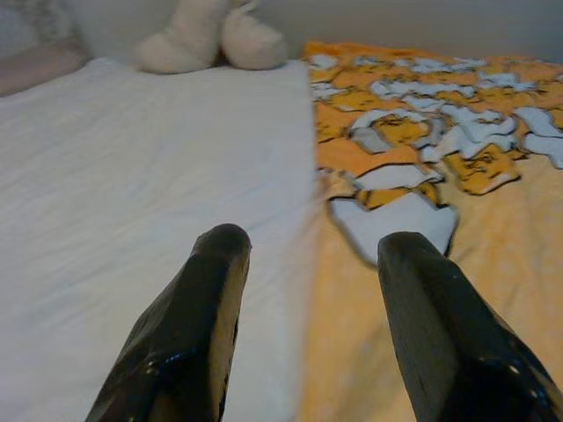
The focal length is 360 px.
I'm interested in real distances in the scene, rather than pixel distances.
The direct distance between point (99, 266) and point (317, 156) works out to 33.6 cm.
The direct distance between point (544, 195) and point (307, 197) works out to 28.1 cm.
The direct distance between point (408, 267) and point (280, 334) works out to 23.0 cm.
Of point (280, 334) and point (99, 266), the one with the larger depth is point (99, 266).
